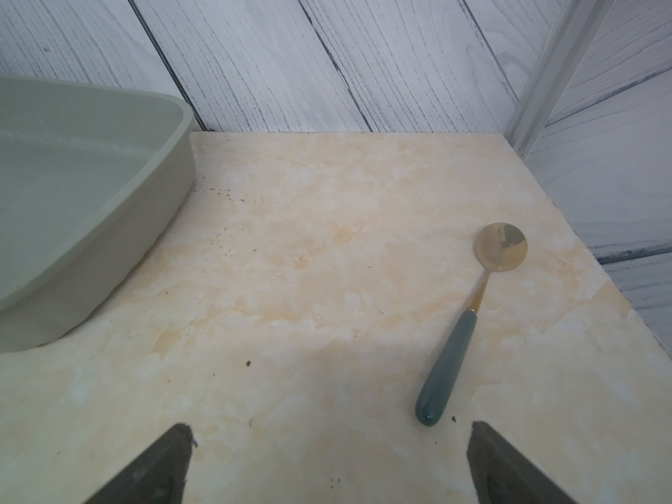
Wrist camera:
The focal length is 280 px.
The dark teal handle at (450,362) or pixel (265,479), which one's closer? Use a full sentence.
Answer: Comparing pixel (265,479) with the dark teal handle at (450,362), the nearer to the camera is pixel (265,479).
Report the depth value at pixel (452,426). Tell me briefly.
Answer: Along the camera's viewing axis, pixel (452,426) is 16.5 centimetres out.
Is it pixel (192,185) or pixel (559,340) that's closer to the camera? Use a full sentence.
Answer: Between pixel (192,185) and pixel (559,340), the one closer to the camera is pixel (559,340).
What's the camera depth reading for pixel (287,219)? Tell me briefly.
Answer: In camera coordinates, pixel (287,219) has a depth of 27.1 centimetres.
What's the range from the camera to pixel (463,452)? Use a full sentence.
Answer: As far as I can tell, pixel (463,452) is 15.7 centimetres from the camera.
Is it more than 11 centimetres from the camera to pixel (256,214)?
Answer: Yes
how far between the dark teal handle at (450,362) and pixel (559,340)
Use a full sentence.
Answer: A straight line from the dark teal handle at (450,362) to pixel (559,340) would be 9.3 centimetres long.
